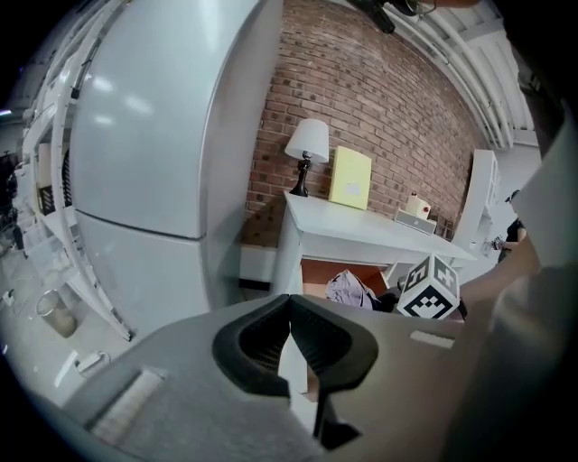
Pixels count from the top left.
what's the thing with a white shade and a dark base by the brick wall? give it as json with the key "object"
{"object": "lamp"}
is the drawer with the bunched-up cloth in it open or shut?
open
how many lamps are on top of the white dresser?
just one
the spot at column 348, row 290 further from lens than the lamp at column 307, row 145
No.
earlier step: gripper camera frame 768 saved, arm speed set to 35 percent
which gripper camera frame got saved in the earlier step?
frame 768 was the one saved.
